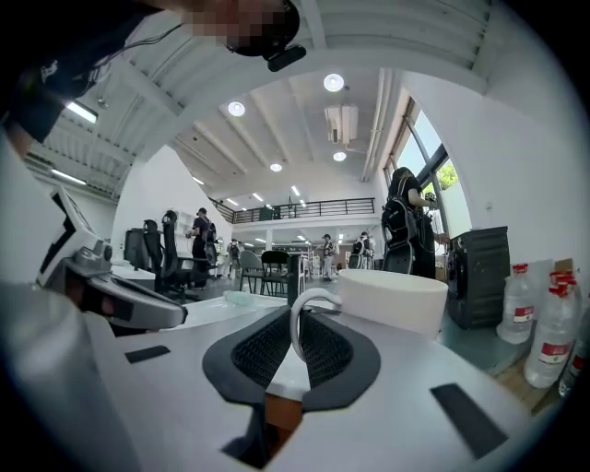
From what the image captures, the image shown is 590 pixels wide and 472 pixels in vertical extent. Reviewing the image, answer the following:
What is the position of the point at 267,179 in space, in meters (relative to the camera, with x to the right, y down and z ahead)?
(-1.469, -3.072, 6.933)

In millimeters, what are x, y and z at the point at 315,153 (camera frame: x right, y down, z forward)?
(946, -3933, 5878)

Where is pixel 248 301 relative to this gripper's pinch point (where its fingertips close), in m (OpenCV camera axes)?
(-0.171, 0.192, 0.375)

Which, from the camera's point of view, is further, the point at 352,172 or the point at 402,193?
the point at 352,172

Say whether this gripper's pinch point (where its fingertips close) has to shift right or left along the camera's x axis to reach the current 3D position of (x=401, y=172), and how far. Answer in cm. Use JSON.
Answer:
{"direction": "right", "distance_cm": 105.4}

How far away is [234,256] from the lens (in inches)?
176.92

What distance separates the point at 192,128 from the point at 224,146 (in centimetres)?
165.5

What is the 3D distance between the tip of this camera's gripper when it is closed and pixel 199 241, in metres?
3.08

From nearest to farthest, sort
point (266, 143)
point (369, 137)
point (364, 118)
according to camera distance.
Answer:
point (364, 118), point (369, 137), point (266, 143)

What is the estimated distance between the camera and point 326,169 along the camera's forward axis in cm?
645.6

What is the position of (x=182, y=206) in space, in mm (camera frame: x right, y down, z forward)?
(-3187, -879, 3205)

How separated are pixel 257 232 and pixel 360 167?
6.08 m

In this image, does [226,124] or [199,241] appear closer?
[199,241]

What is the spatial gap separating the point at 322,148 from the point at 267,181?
10.368ft

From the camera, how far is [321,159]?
20.346 ft

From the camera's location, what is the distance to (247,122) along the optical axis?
4376 mm

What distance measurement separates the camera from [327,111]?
3444 mm

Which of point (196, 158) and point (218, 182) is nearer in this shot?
point (196, 158)

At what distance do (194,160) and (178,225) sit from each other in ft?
17.02

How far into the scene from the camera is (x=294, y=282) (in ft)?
1.53

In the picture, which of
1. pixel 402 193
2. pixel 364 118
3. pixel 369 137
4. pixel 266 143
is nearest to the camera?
pixel 402 193

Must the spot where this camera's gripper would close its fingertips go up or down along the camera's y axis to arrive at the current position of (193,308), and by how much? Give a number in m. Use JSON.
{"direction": "down", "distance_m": 0.175}

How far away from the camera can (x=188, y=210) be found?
11.258 ft

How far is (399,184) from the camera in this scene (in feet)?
3.49

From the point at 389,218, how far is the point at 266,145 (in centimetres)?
644.2

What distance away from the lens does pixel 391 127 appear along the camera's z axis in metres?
3.09

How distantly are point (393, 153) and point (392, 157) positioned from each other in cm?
14.6
